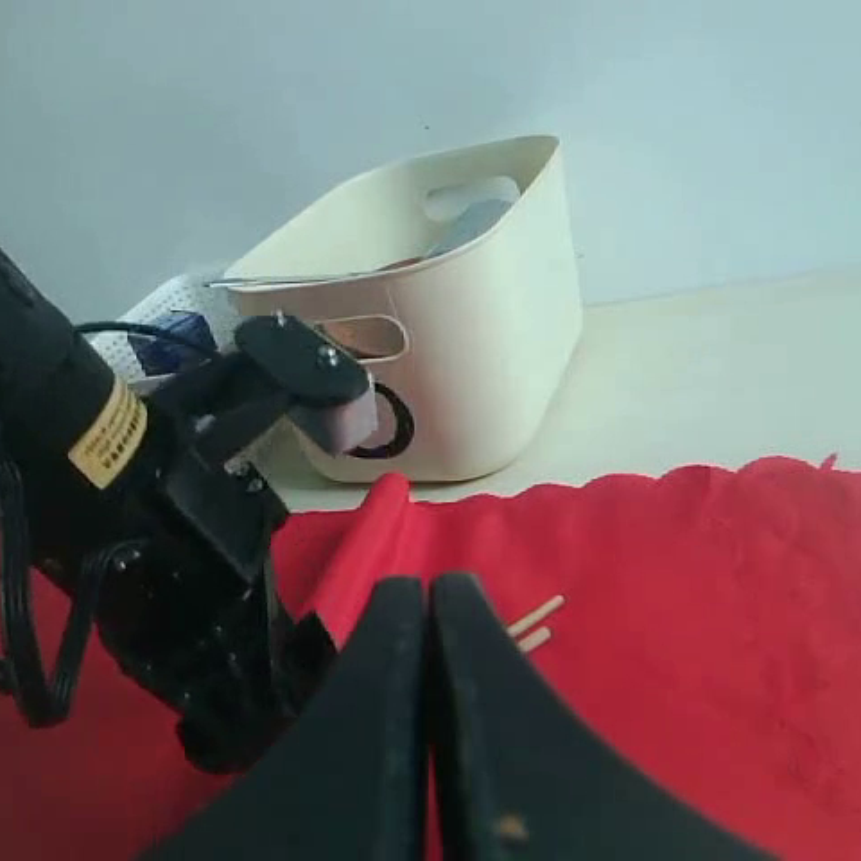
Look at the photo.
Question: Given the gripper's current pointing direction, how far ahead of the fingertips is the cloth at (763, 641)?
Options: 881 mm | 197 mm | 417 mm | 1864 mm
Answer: 197 mm

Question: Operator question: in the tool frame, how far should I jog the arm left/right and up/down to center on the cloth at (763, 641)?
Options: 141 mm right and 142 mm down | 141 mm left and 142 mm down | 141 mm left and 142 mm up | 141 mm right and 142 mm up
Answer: 141 mm right and 142 mm down

